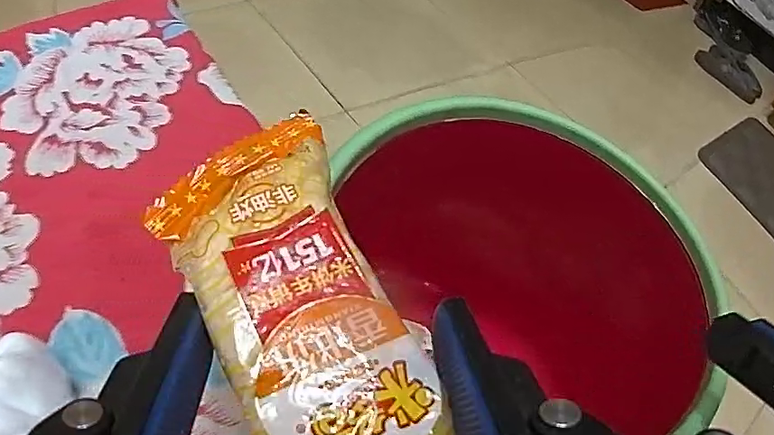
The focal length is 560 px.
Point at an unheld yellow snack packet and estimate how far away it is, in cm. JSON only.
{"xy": [348, 418], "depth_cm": 9.1}
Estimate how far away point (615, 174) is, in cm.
32.5
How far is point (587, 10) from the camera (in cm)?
170.1
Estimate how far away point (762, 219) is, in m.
1.071
